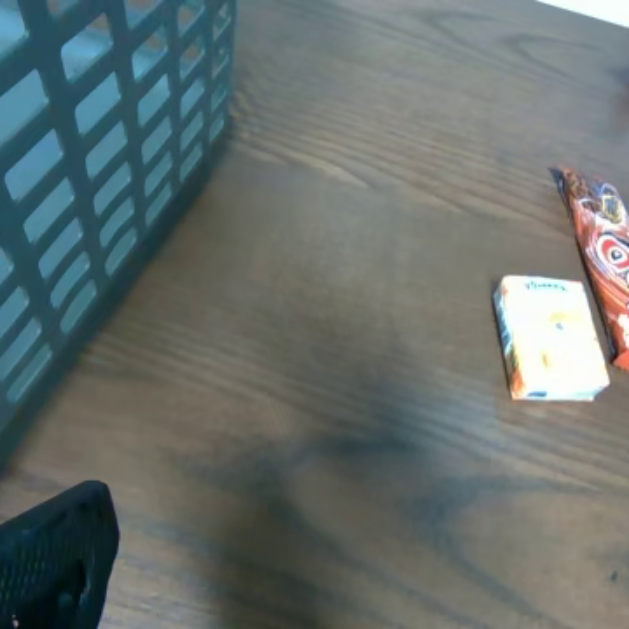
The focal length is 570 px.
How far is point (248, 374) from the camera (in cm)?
31.0
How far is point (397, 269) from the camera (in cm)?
36.7
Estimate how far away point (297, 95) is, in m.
0.438
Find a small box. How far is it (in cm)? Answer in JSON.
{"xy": [547, 332], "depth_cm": 33.5}
